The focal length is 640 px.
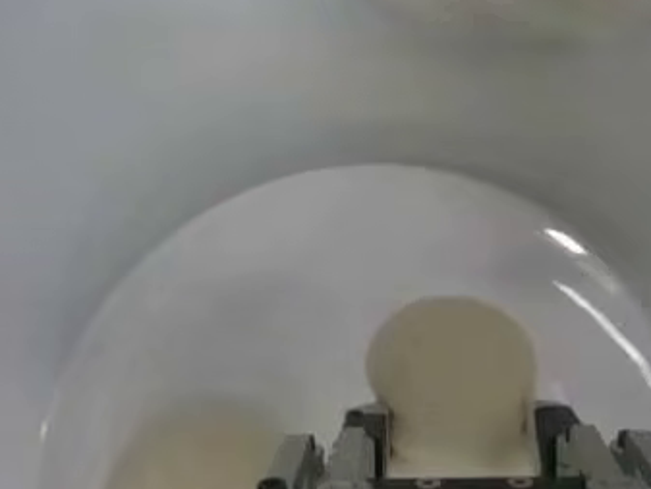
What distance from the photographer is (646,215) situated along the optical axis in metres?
0.319

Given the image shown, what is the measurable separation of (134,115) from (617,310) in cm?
25.1

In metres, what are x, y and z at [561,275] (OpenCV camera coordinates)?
(0.116, 0.015, 0.299)

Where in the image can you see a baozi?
[449, 364]

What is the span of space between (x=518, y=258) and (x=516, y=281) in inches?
0.46

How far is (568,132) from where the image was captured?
32.0 cm

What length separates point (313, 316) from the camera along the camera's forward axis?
311mm

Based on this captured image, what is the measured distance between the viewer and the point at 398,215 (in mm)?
305

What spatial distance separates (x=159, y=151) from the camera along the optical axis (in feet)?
1.055

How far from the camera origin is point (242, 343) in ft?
1.020

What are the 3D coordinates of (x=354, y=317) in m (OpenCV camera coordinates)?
(0.015, 0.036, 0.311)

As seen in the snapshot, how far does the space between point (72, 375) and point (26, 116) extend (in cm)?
12.2

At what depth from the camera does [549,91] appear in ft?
1.054

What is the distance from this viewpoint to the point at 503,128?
1.052 ft

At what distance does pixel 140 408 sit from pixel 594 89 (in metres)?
0.275
